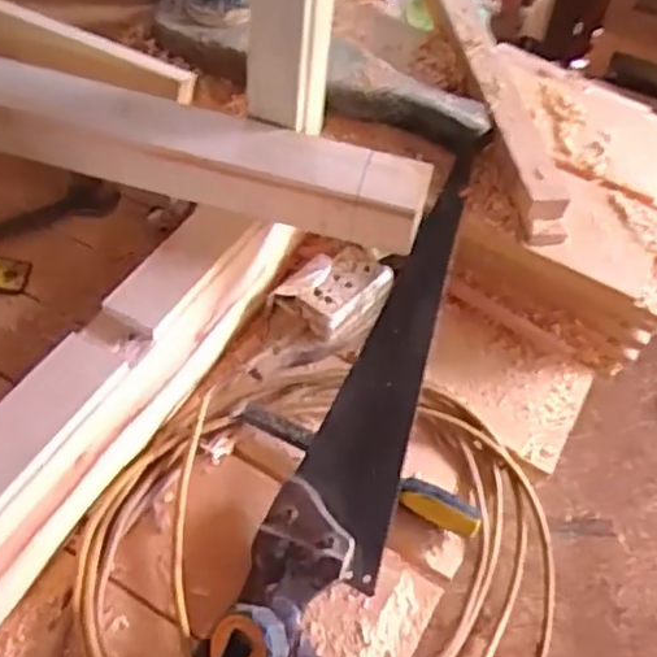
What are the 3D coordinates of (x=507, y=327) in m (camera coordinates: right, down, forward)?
(0.204, -0.001, 0.844)

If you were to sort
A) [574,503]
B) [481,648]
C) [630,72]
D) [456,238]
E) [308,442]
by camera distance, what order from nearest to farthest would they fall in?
[308,442], [456,238], [481,648], [574,503], [630,72]

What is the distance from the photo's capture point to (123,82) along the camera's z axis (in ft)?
2.468

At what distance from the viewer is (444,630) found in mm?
647

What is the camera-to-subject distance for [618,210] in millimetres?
856

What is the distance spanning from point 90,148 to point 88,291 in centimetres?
13.7

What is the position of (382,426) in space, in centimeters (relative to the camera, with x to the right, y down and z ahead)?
(5.2, 9.4, 70.9)

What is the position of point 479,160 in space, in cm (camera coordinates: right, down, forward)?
(17.8, -19.7, 87.0)

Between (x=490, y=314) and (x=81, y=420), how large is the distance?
47.6 cm

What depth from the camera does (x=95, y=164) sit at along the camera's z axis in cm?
71.4

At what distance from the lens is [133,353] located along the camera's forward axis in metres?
0.622

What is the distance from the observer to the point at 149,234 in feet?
2.402

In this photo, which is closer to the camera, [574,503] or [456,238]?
[456,238]

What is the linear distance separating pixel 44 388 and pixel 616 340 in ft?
1.945

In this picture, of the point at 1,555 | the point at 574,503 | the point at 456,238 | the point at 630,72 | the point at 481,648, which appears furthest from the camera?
the point at 630,72

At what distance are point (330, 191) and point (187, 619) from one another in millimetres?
389

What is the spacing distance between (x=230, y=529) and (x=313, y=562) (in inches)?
4.01

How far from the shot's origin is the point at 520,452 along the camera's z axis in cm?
75.6

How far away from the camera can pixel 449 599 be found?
2.161 ft

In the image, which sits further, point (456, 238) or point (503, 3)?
point (503, 3)

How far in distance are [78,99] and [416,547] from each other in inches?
20.69

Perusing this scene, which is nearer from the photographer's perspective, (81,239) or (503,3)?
(81,239)

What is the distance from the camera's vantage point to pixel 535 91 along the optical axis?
1.026 metres
